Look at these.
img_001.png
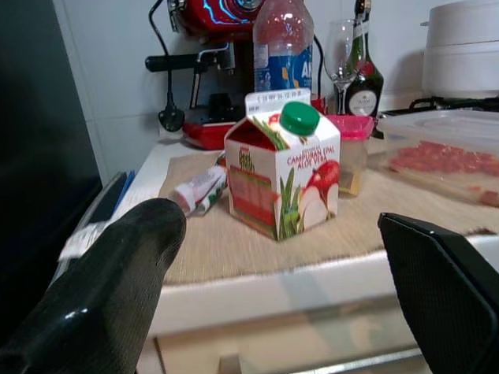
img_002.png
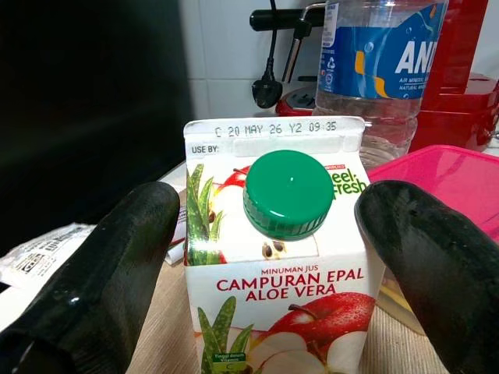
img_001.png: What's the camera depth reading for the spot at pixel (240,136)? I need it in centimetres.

25.6 centimetres

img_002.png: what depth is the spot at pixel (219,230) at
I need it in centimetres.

9.7 centimetres

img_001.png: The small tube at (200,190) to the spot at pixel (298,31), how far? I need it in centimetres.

19.3 centimetres

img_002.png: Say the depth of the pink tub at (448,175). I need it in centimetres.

16.0 centimetres

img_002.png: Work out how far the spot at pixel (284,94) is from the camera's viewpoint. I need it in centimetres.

50.9 centimetres

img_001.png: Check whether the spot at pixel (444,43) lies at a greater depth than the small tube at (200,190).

yes

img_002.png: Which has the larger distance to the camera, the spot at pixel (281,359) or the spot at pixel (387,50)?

the spot at pixel (387,50)

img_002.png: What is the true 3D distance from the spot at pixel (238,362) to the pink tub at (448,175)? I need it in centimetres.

13.4 centimetres

